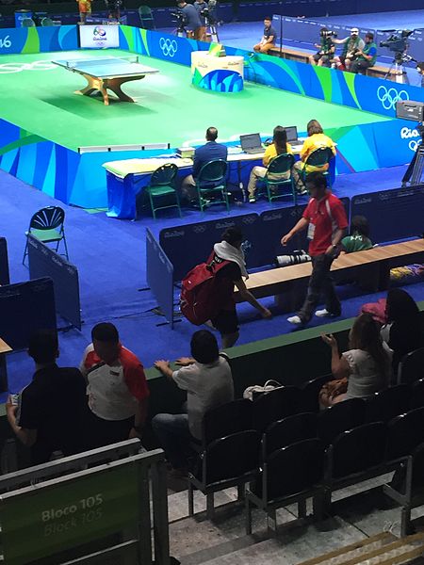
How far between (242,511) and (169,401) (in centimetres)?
108

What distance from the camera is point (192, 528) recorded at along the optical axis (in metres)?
5.74

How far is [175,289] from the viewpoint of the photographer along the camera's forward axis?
34.6ft

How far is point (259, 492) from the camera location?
5.58m

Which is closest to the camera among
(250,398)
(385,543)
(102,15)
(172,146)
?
(385,543)

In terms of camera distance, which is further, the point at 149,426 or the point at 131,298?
the point at 131,298

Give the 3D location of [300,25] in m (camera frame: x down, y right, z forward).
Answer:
(-7.79, 2.67, 27.84)

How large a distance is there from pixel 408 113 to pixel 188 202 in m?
3.51

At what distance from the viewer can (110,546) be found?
462 cm

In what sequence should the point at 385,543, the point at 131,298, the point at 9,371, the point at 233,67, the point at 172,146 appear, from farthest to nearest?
the point at 233,67 → the point at 172,146 → the point at 131,298 → the point at 9,371 → the point at 385,543

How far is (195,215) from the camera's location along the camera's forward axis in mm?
13305

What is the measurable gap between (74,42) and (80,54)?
3.29 ft

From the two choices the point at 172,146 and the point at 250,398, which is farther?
the point at 172,146

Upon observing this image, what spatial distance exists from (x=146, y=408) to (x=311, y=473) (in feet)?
3.68

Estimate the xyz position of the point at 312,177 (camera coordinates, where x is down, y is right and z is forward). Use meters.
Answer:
(-1.03, 0.99, 9.01)

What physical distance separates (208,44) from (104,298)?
1296cm

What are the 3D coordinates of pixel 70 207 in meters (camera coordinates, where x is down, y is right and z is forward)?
(-1.11, -2.11, 13.63)

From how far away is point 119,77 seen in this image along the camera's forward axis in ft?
60.9

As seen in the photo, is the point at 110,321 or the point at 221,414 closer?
the point at 221,414

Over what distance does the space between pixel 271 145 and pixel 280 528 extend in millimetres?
8909

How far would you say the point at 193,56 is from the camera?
21469 mm

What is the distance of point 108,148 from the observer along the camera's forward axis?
45.0ft

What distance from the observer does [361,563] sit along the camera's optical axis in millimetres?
4863
